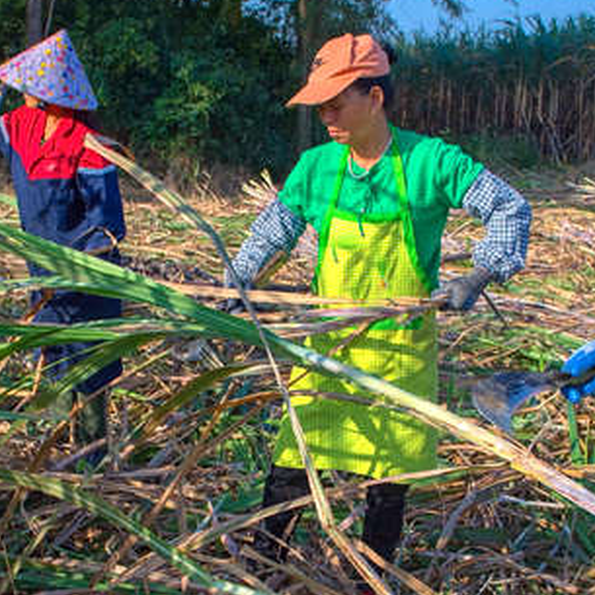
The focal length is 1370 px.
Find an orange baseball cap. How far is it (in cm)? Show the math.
Location: (342, 67)
Opposite edges: (285, 104), (377, 43)
Size in the image = sqrt((377 - 285)**2 + (104 - 43)**2) = 110 px
Real size ~ 27.2 cm
Depth = focal length * real size / size in the image = 1370 * 27.2 / 110 = 338.8 cm
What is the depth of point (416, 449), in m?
3.495
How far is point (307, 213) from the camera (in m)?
3.631
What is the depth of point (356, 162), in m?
3.515
